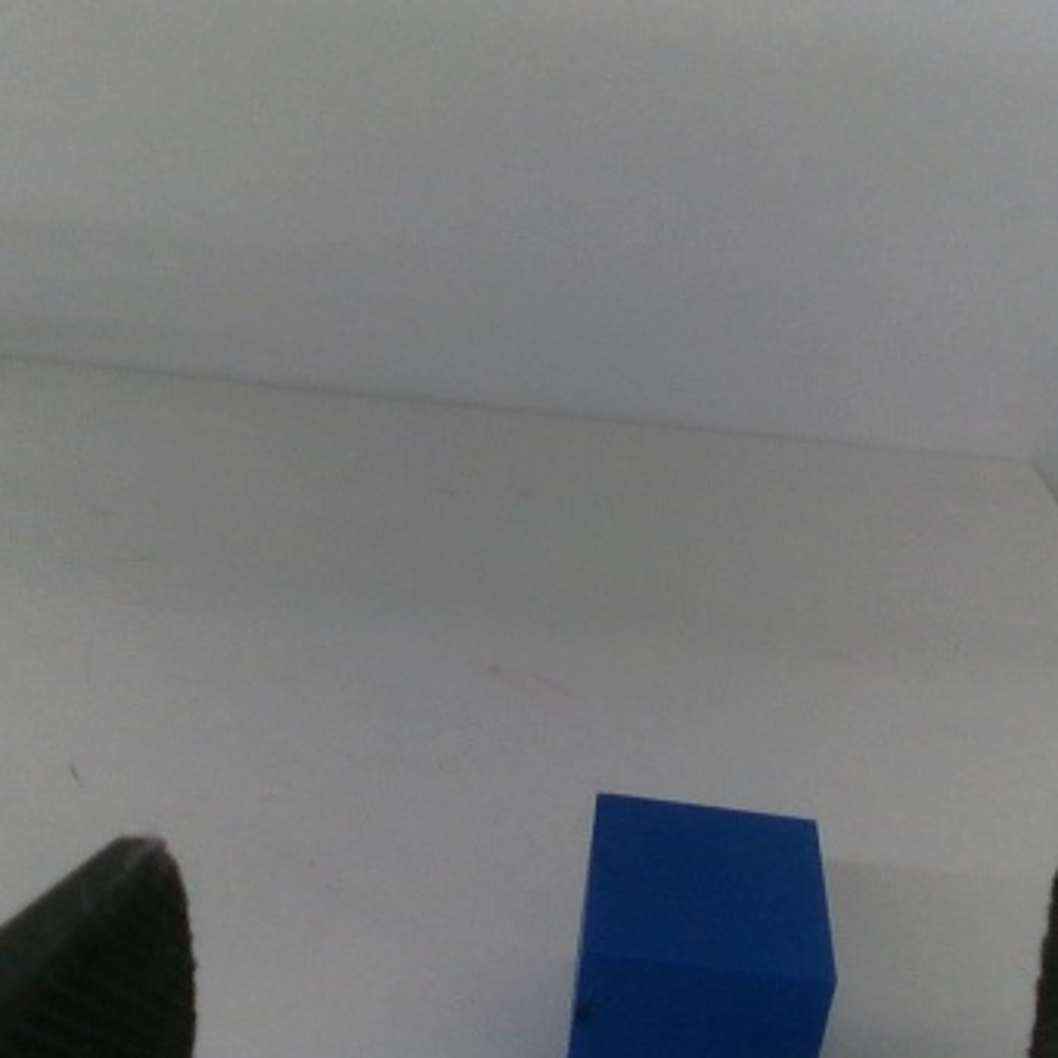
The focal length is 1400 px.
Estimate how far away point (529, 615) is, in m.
0.481
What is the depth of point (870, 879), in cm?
36.7
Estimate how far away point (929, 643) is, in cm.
48.6
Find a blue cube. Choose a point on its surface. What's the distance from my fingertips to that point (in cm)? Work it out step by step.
Where the fingertips would meet: pixel (614, 944), depth ≈ 11.9 cm
Blue cube: pixel (705, 950), depth ≈ 26.5 cm
Forward = object depth - fingertip depth = 26.5 - 11.9 = 14.6 cm
Right of the fingertips ≈ 2.6 cm
Down from the fingertips ≈ 4.1 cm
Distance = sqrt(forward^2 + right^2 + down^2) = sqrt(14.6^2 + 2.6^2 + 4.1^2) = 15.4 cm
